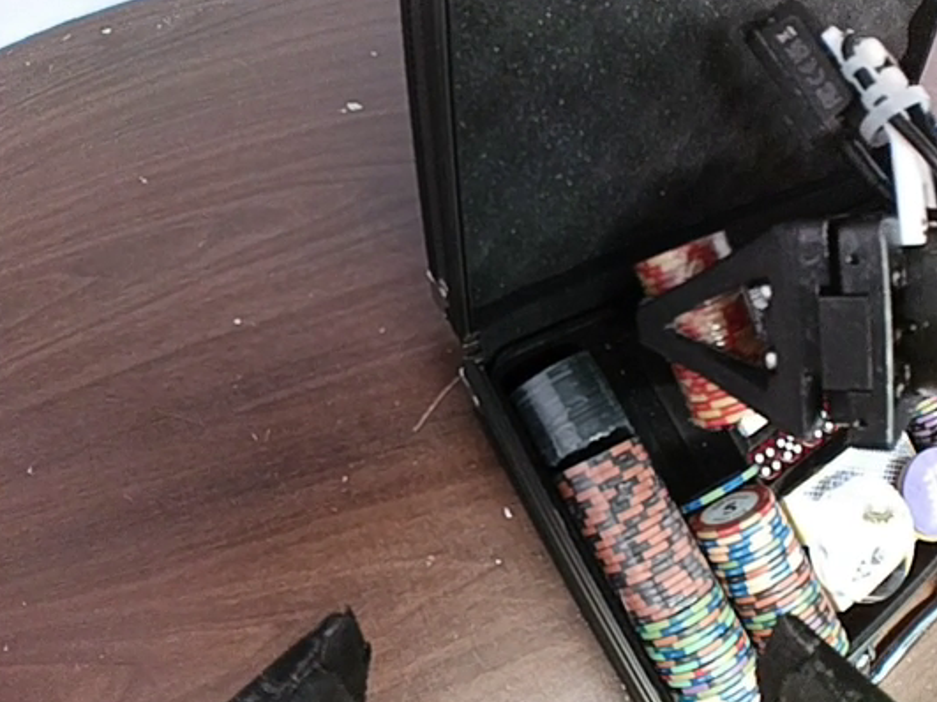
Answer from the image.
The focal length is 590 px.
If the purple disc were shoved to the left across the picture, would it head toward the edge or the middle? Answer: the middle
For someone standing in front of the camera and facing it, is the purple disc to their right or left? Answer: left
